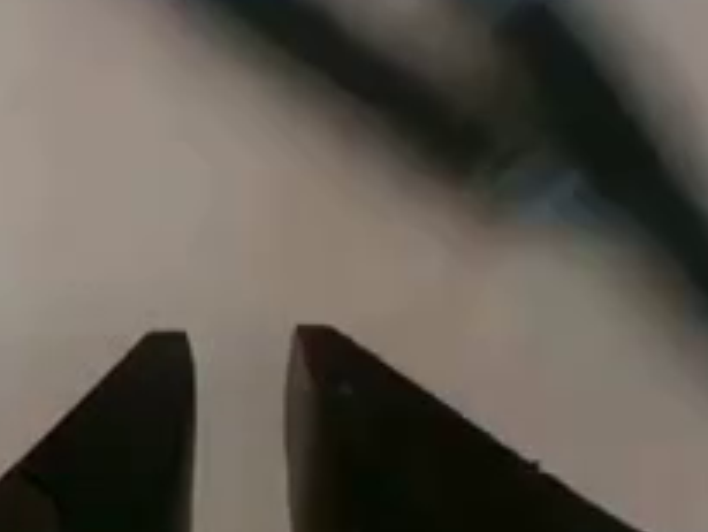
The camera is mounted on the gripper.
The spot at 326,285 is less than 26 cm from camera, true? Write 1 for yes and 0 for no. 1
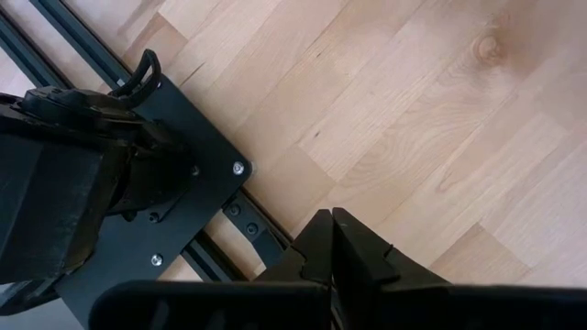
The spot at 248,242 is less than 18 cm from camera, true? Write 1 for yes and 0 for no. 0
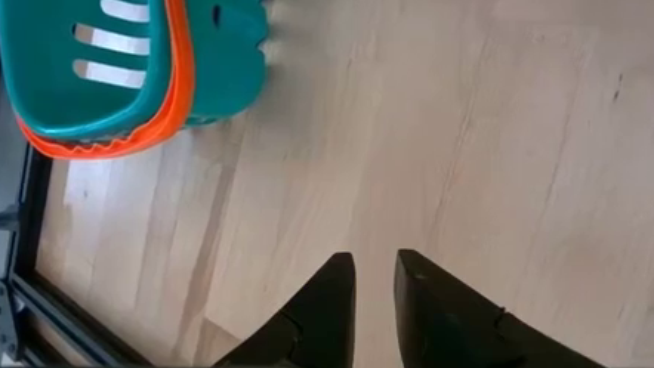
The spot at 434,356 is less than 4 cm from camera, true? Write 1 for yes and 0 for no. 0
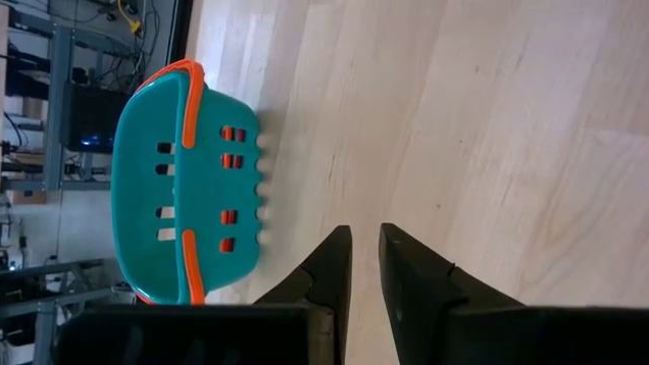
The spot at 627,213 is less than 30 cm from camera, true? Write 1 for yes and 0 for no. 1
